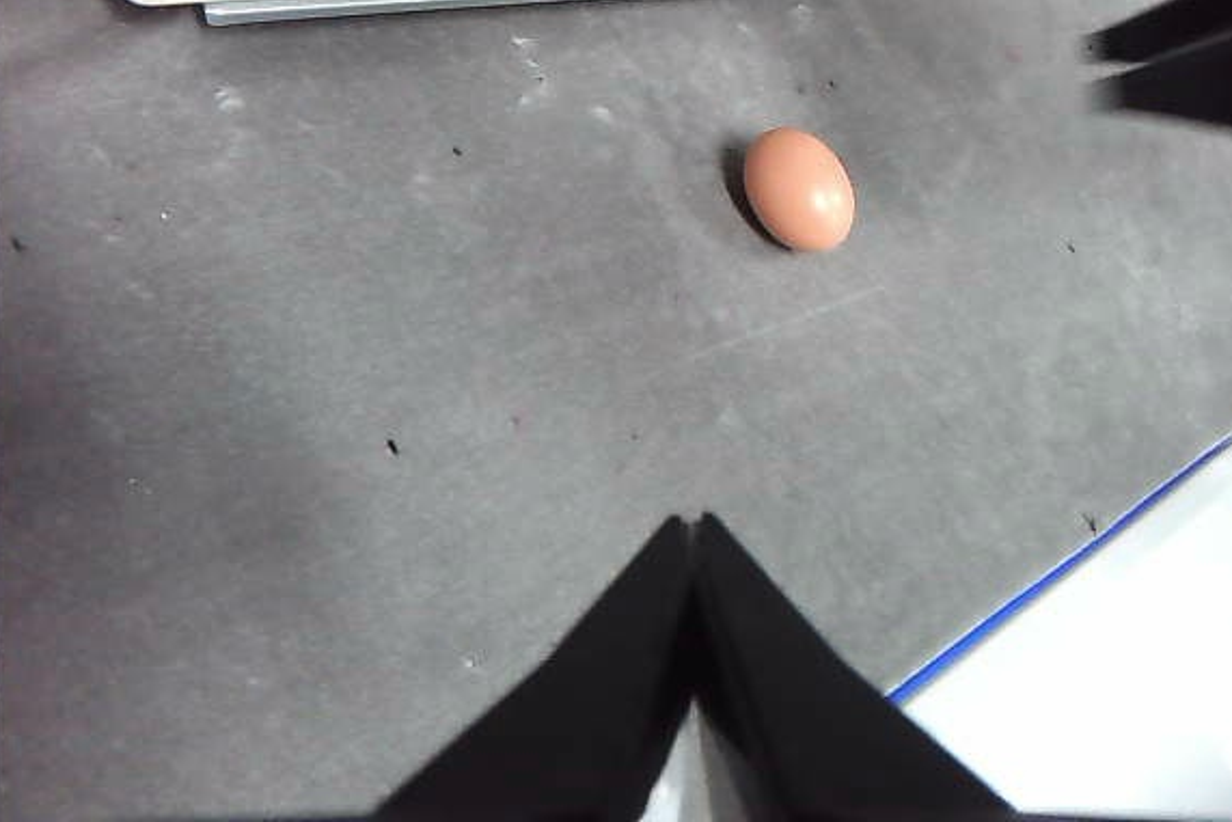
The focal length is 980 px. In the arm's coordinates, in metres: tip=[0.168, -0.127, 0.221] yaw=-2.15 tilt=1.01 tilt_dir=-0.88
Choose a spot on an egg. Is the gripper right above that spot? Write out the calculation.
Egg: pixel (801, 188)
Where the gripper would land: (385, 777)
Error right in the picture ≈ 0.131 m
Error up in the picture ≈ 0.235 m
Picture right, in the arm's axes = (cos(yaw), sin(yaw)) = (cos(-2.15), sin(-2.15)) = (-0.547, -0.837)
Picture up, in the arm's axes = (-sin(yaw), cos(yaw)) = (0.837, -0.547)
Move = error right · picture right + error up · picture up = 0.131 · (-0.547, -0.837) + 0.235 · (0.837, -0.547) = (0.125, -0.238) m
Goal = tip + move = (0.168, -0.127) + (0.125, -0.238) = (0.293, -0.365) m
Length of the move = √(0.125² + (-0.238)²) = 0.269 m
Lined up (within 0.02 m)? 0.269 ≥ 0.02, so no
